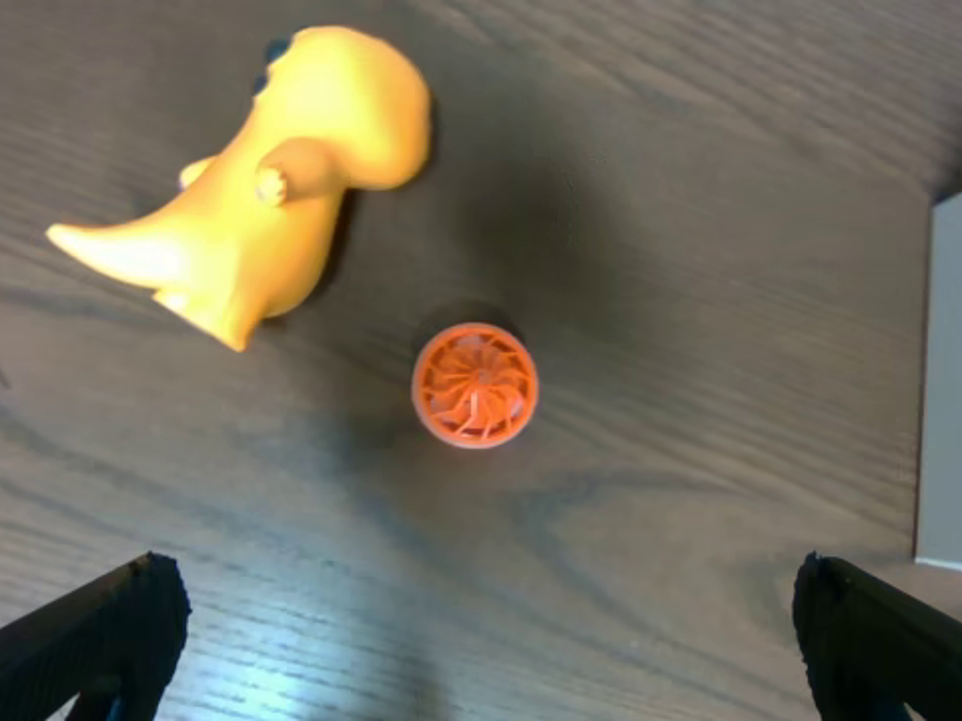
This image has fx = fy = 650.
Which horizontal direction in the image must a gripper holding the orange disc go to deliver it to the yellow dinosaur toy, right or left? Left
From the camera's view, can you rule out the yellow dinosaur toy being to the left of the orange disc? No
If a gradient fades the image to black at its bottom edge, which of the yellow dinosaur toy or the orange disc would be dimmed more? The orange disc
